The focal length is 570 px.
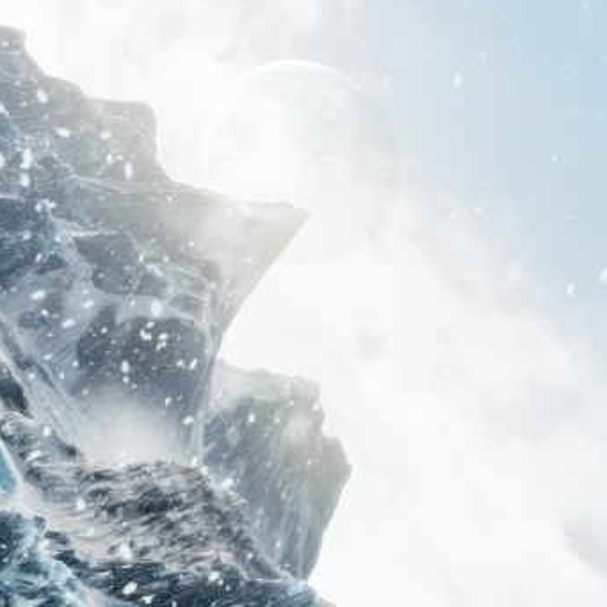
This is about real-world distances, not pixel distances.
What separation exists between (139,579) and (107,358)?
28.5 m

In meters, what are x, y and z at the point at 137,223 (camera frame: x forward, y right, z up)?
(61.63, -18.22, 9.17)

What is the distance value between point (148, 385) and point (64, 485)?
2352 cm

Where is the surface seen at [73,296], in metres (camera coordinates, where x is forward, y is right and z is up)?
(42.23, -16.89, 0.89)

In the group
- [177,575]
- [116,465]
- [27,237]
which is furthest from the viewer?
[27,237]

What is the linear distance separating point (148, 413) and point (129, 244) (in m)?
13.8

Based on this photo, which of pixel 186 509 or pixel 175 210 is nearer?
pixel 186 509

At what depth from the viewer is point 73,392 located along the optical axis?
39.8m

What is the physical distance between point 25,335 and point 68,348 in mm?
3596

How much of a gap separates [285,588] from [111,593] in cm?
474

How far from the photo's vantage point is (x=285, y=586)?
17.6 metres

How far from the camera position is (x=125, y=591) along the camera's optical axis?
1581 centimetres

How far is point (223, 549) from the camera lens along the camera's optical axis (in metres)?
21.4

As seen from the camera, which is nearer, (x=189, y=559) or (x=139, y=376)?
(x=189, y=559)

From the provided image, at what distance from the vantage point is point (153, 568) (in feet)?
54.6

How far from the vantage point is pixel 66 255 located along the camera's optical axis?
43.8 metres

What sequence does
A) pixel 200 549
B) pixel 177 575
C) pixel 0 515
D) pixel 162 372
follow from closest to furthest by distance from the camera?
1. pixel 0 515
2. pixel 177 575
3. pixel 200 549
4. pixel 162 372

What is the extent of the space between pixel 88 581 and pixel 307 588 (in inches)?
238

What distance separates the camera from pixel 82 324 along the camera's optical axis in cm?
4192

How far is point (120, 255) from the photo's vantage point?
47233mm

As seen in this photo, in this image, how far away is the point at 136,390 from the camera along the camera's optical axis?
43.7 m

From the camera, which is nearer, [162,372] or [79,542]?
[79,542]

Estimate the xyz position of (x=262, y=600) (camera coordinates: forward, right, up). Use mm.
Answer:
(17064, -1142, -7800)
